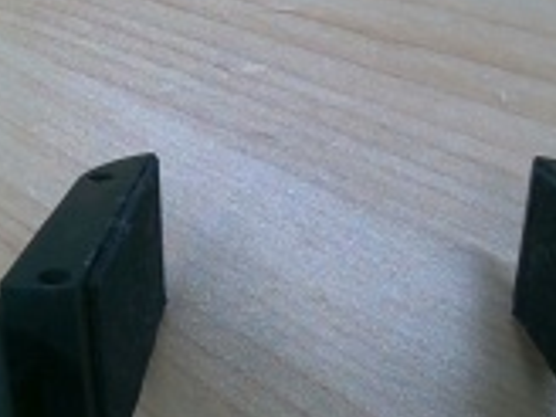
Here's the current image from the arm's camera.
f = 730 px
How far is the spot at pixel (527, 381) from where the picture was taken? about 10.2cm
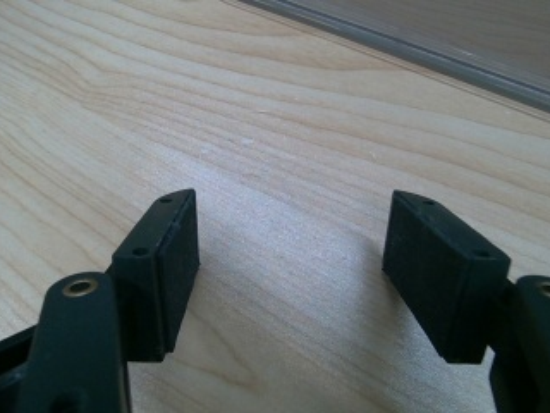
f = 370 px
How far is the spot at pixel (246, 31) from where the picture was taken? about 15.6cm
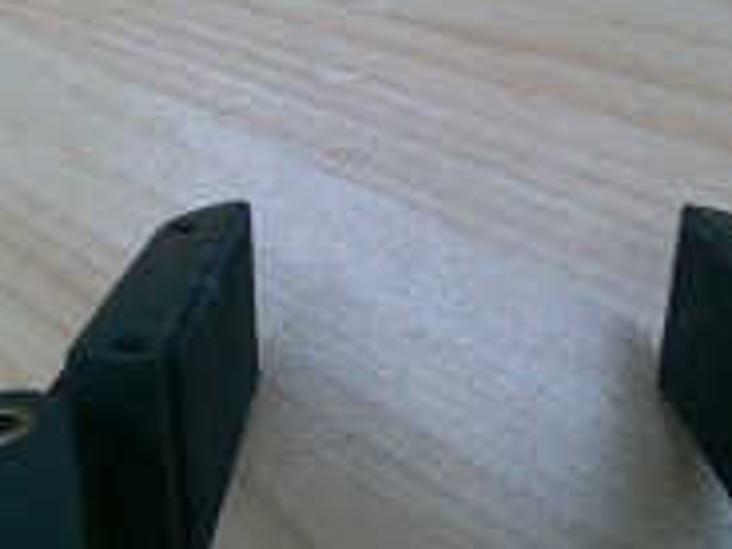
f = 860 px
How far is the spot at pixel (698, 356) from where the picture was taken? about 8.5cm
